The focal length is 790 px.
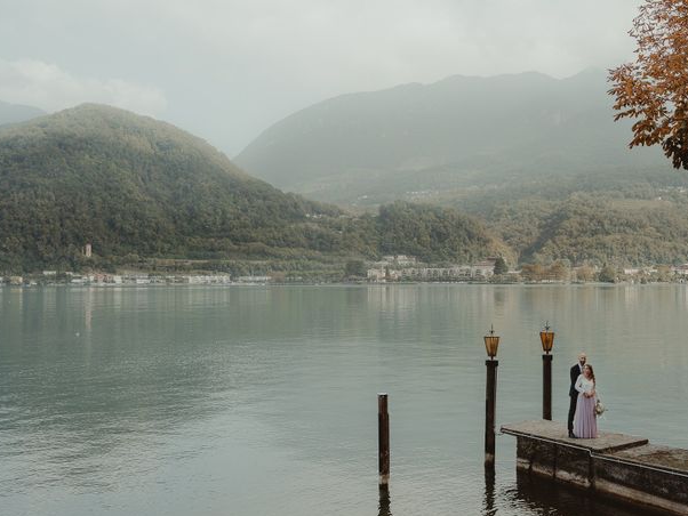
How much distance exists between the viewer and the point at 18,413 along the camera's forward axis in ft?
97.0

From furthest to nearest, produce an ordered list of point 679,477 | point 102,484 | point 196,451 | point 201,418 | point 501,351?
point 501,351 → point 201,418 → point 196,451 → point 102,484 → point 679,477

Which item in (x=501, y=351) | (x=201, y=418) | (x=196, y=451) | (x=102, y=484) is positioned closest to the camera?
(x=102, y=484)

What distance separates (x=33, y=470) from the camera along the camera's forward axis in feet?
69.0

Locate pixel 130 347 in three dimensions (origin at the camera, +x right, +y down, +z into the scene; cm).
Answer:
(-1537, 647, 5677)

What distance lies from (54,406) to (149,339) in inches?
1269

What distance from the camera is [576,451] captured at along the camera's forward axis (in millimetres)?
18123

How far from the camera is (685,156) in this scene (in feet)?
55.9

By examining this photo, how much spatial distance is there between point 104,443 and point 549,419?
44.4ft

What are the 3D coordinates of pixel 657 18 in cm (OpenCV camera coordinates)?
(676, -516, 1702)

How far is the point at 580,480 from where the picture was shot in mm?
18015

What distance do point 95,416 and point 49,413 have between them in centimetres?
186

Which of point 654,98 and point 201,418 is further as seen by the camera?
point 201,418

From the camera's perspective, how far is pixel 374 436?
2593 cm

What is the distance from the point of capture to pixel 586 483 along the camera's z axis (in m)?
17.8

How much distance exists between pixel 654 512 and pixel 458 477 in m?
5.44

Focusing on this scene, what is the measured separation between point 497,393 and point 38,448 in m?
19.2

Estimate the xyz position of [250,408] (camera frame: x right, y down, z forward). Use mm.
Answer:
(-3706, 5978, 31356)

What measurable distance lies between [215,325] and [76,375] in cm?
3729

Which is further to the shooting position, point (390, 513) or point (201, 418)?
point (201, 418)

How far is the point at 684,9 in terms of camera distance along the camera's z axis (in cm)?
1635

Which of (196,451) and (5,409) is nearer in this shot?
(196,451)

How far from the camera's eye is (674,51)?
54.6 feet
